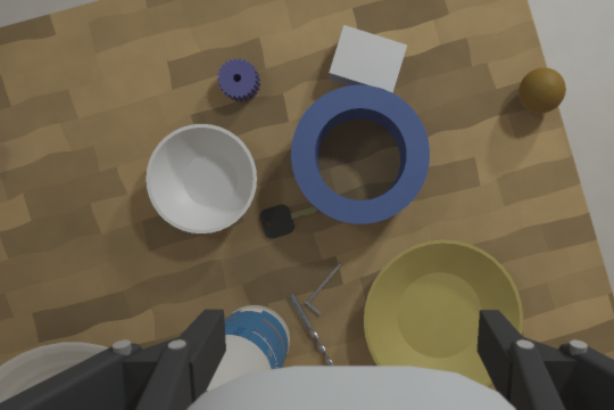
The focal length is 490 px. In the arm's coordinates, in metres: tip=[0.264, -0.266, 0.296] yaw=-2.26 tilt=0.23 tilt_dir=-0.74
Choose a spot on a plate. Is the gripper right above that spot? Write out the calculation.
Plate: at (438, 308)
Spot straight below the gripper: (348, 253)
Error right in the picture ≈ 0.082 m
Error up in the picture ≈ -0.049 m
Picture right, in the arm's axes = (cos(yaw), sin(yaw)) = (cos(-2.26), sin(-2.26)) = (-0.636, -0.772)
Picture up, in the arm's axes = (-sin(yaw), cos(yaw)) = (0.772, -0.636)
Move = error right × picture right + error up × picture up = 0.082 × (-0.636, -0.772) + (-0.049) × (0.772, -0.636) = (-0.090, -0.032) m
Goal = tip + move = (0.264, -0.266) + (-0.090, -0.032) = (0.174, -0.298) m
Distance to move = √((-0.090)² + (-0.032)²) = 0.096 m
Lined up (within 0.02 m)? 0.096 ≥ 0.02, so no
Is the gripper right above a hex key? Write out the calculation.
Hex key: at (320, 287)
Spot straight below the gripper: (348, 253)
Error right in the picture ≈ -0.026 m
Error up in the picture ≈ -0.030 m
Picture right, in the arm's axes = (cos(yaw), sin(yaw)) = (cos(-2.26), sin(-2.26)) = (-0.636, -0.772)
Picture up, in the arm's axes = (-sin(yaw), cos(yaw)) = (0.772, -0.636)
Move = error right × picture right + error up × picture up = -0.026 × (-0.636, -0.772) + (-0.030) × (0.772, -0.636) = (-0.007, 0.039) m
Goal = tip + move = (0.264, -0.266) + (-0.007, 0.039) = (0.257, -0.227) m
Distance to move = √((-0.007)² + 0.039²) = 0.040 m
Lined up (within 0.02 m)? 0.040 ≥ 0.02, so no
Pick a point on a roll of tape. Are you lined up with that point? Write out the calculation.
Roll of tape: at (375, 112)
Spot straight below the gripper: (348, 253)
Error right in the picture ≈ 0.022 m
Error up in the picture ≈ 0.122 m
Picture right, in the arm's axes = (cos(yaw), sin(yaw)) = (cos(-2.26), sin(-2.26)) = (-0.636, -0.772)
Picture up, in the arm's axes = (-sin(yaw), cos(yaw)) = (0.772, -0.636)
Move = error right × picture right + error up × picture up = 0.022 × (-0.636, -0.772) + 0.122 × (0.772, -0.636) = (0.080, -0.095) m
Goal = tip + move = (0.264, -0.266) + (0.080, -0.095) = (0.344, -0.361) m
Distance to move = √(0.080² + (-0.095)²) = 0.124 m
Lined up (within 0.02 m)? 0.124 ≥ 0.02, so no
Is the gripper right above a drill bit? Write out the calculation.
Drill bit: at (309, 326)
Spot straight below the gripper: (348, 253)
Error right in the picture ≈ -0.035 m
Error up in the picture ≈ -0.065 m
Picture right, in the arm's axes = (cos(yaw), sin(yaw)) = (cos(-2.26), sin(-2.26)) = (-0.636, -0.772)
Picture up, in the arm's axes = (-sin(yaw), cos(yaw)) = (0.772, -0.636)
Move = error right × picture right + error up × picture up = -0.035 × (-0.636, -0.772) + (-0.065) × (0.772, -0.636) = (-0.028, 0.068) m
Goal = tip + move = (0.264, -0.266) + (-0.028, 0.068) = (0.236, -0.198) m
Distance to move = √((-0.028)² + 0.068²) = 0.074 m
Lined up (within 0.02 m)? 0.074 ≥ 0.02, so no
